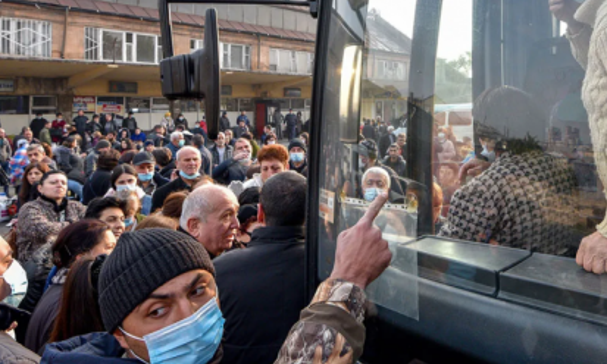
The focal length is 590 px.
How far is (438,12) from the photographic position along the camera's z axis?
1.90 metres

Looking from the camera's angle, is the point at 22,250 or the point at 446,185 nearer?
the point at 446,185

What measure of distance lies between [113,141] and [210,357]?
17.2 metres

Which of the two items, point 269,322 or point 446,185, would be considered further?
point 269,322

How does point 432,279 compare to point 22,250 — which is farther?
point 22,250

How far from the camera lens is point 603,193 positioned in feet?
4.67

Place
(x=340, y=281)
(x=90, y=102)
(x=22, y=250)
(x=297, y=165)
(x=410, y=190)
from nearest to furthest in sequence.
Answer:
(x=340, y=281)
(x=410, y=190)
(x=22, y=250)
(x=297, y=165)
(x=90, y=102)

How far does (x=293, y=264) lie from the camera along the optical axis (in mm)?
2691

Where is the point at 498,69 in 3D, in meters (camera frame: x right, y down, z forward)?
(0.59, -0.34, 1.73)

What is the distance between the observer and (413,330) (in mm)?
1790

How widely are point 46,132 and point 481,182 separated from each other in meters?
18.3

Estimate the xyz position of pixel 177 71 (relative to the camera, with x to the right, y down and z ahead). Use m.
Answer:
(-0.48, -0.42, 2.27)

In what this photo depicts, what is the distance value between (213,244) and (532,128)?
227cm

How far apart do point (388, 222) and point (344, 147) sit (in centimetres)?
36

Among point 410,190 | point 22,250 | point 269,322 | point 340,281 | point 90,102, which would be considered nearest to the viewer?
point 340,281

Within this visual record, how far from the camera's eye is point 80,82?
80.0 feet

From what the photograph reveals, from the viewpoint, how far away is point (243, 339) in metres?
2.64

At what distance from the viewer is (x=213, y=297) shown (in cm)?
174

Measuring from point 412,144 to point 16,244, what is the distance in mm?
3698

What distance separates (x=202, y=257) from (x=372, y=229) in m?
0.49

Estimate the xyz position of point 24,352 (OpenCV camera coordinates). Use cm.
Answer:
(-96, 59, 213)

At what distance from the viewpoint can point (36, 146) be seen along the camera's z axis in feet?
31.2

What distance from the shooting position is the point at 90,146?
1880 cm
